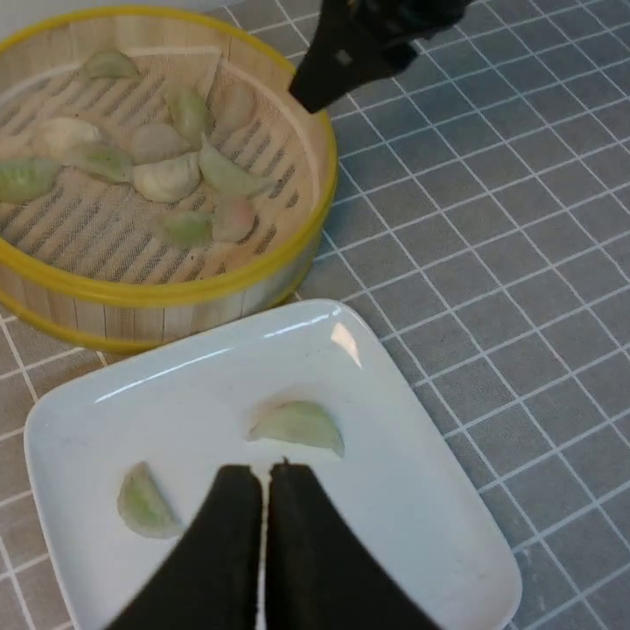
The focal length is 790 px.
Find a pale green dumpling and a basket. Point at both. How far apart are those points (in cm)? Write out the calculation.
Pale green dumpling: at (147, 514), depth ≈ 43.9 cm
Basket: at (101, 300), depth ≈ 45.7 cm
Offset in the image plane ≈ 12.3 cm
Depth offset = 45.7 - 43.9 = 1.8 cm
Straight-line distance = √(offset in the image plane² + depth offset²) = √(12.3² + 1.8²) = 12.4 cm
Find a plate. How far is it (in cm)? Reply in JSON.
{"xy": [163, 409], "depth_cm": 48.5}
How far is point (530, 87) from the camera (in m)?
0.697
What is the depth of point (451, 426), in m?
0.513
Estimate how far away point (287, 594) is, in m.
0.090
